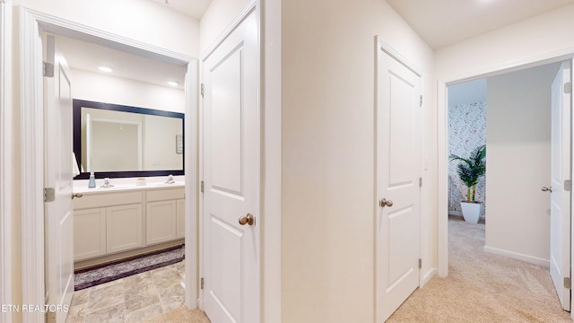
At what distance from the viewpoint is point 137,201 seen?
2867 millimetres

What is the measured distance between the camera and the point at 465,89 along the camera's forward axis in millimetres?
4023

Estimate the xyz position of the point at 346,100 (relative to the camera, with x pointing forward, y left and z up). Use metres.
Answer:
(1.34, -0.36, 0.37)

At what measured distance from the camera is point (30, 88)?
1246 mm

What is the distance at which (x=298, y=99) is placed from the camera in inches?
42.0

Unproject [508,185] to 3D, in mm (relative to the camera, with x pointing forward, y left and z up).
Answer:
(2922, -2883, -310)

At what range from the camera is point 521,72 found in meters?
2.83

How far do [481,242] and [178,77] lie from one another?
5.11 metres

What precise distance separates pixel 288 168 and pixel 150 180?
315cm

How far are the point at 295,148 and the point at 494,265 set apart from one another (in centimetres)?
317

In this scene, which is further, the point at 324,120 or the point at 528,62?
the point at 528,62

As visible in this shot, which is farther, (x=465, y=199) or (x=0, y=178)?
(x=465, y=199)

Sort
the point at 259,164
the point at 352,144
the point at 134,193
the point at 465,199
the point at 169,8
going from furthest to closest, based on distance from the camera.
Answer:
the point at 465,199 → the point at 134,193 → the point at 169,8 → the point at 352,144 → the point at 259,164

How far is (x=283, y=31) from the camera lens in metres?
1.01

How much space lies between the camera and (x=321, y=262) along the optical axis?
46.5 inches

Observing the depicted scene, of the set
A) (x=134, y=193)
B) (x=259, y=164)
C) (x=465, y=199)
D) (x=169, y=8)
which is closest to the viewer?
(x=259, y=164)

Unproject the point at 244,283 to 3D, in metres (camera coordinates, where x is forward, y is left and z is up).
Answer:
(1.26, 0.24, -0.69)

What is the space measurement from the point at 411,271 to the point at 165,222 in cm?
299

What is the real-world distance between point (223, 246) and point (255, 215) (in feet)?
1.69

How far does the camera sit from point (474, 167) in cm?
450

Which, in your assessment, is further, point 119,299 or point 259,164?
point 119,299

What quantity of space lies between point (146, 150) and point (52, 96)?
82.1 inches

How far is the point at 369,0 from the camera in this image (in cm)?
152
